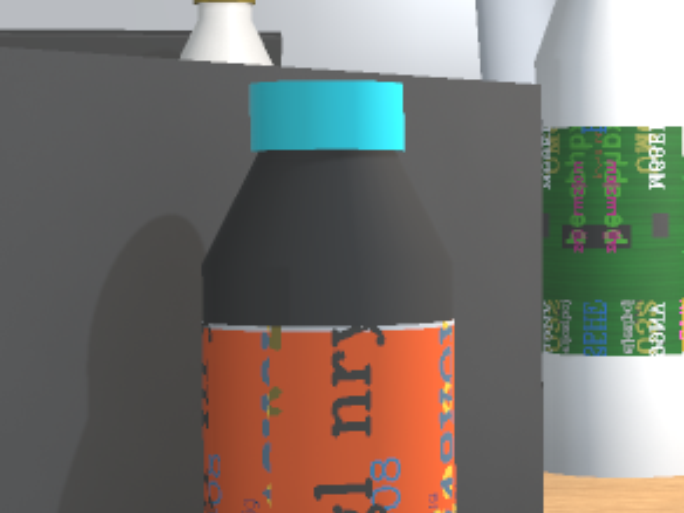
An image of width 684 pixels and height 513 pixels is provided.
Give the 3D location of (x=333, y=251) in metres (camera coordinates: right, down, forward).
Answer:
(-0.001, -0.001, 0.428)

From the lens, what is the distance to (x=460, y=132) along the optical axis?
0.54 meters

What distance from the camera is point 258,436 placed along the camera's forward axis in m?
0.43

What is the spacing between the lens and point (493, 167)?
1.820 ft

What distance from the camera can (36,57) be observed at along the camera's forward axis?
0.44 meters

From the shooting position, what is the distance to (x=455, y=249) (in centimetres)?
54.3

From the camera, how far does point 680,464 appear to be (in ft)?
2.45

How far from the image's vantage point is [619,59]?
2.431 ft

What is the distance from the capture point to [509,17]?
1245 mm

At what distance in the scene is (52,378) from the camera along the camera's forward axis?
443 millimetres
